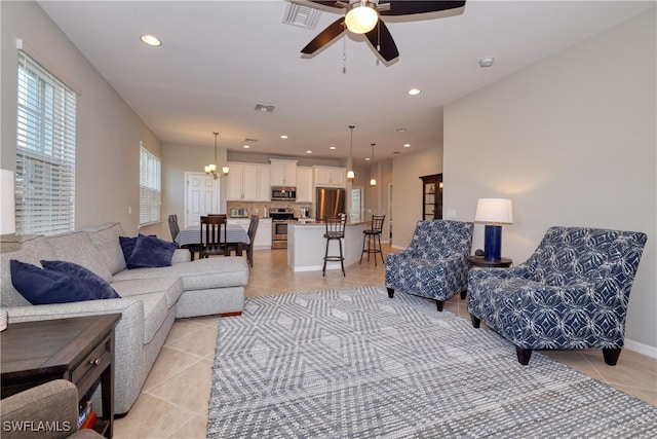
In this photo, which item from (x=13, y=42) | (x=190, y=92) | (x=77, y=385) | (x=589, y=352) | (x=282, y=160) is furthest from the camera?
(x=282, y=160)

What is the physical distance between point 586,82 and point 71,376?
4.24m

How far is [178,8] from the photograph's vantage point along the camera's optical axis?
239 cm

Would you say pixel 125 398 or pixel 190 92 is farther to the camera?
pixel 190 92

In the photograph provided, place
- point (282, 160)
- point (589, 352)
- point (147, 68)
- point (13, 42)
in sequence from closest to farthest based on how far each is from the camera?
point (13, 42) → point (589, 352) → point (147, 68) → point (282, 160)

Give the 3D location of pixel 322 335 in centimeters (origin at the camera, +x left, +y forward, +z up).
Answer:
(5, 272, -105)

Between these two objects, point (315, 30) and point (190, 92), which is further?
point (190, 92)

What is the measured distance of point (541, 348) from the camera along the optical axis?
2.19m

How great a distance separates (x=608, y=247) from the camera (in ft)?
7.61

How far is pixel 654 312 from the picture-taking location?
8.00ft

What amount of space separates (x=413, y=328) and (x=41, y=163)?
3.57 m

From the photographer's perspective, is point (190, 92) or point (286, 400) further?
point (190, 92)

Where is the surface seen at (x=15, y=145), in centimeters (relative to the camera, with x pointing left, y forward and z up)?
(228, 219, 54)

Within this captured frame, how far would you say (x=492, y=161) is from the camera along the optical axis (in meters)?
3.84

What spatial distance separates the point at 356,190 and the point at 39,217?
8.67 meters

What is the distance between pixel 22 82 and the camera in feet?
7.41

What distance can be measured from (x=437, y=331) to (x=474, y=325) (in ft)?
1.35

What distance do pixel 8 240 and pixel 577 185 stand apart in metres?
4.50

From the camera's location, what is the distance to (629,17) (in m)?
2.52

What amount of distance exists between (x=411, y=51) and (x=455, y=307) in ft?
9.39

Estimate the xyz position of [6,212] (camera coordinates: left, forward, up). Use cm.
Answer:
(128, 120, 3)

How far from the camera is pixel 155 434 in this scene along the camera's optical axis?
1.53 m

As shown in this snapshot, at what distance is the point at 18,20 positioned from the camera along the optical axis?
2.15m
